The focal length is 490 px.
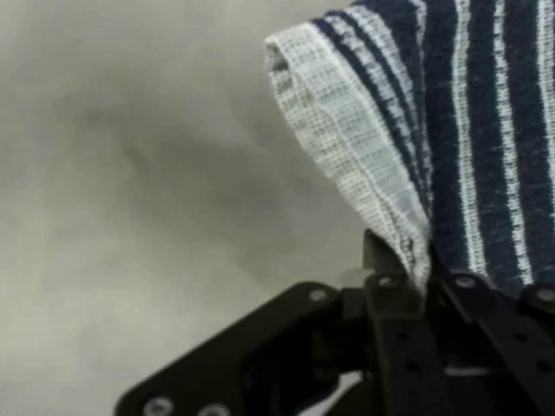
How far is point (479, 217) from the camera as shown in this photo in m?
0.165

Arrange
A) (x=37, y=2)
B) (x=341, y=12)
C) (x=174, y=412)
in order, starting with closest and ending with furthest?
(x=174, y=412)
(x=341, y=12)
(x=37, y=2)

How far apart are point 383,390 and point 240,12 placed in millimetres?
155

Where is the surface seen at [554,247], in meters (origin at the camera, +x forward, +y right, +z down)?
(0.173, 0.101, 0.014)

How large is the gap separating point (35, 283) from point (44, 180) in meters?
0.041

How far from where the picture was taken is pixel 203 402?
3.43 inches

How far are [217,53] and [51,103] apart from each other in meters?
0.065

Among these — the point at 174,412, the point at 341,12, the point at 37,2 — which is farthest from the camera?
the point at 37,2

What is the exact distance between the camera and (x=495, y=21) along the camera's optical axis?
6.17 inches

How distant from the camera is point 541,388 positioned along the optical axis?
0.260 feet

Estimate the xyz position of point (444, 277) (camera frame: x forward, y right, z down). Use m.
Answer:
(0.129, 0.045, 0.019)

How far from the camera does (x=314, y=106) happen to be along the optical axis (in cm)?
13.9

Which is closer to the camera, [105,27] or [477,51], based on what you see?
[477,51]

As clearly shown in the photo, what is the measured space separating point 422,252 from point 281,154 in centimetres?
7.8

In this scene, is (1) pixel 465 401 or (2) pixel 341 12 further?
(2) pixel 341 12

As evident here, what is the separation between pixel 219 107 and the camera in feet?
0.638

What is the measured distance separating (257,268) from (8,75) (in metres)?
0.119

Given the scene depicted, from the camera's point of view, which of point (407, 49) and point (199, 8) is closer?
point (407, 49)

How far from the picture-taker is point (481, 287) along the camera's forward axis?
123mm

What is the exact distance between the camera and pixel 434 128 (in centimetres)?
15.8

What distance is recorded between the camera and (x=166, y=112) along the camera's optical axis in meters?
0.194

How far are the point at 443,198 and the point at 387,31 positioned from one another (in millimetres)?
57

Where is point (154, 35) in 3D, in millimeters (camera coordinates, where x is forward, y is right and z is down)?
(190, -46, -65)
